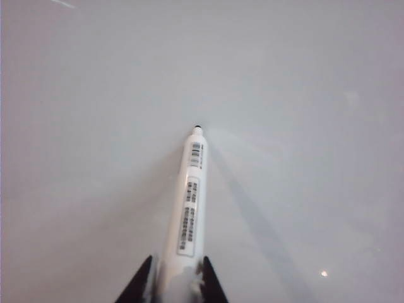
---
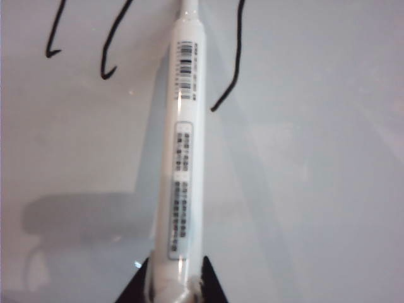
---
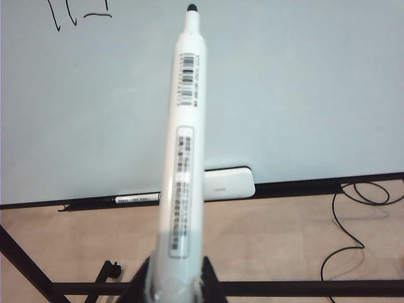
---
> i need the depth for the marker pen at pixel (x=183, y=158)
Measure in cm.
10.2 cm
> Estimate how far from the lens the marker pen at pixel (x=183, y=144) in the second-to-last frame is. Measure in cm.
10.2 cm
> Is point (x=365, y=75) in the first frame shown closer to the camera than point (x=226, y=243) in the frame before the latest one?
Yep
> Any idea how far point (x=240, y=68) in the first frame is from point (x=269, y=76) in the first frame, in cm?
1.9 cm
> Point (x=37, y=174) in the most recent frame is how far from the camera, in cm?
65.3 cm
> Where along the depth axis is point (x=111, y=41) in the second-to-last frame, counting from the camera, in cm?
14.7 cm
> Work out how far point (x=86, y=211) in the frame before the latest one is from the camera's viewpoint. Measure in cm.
20.3 cm
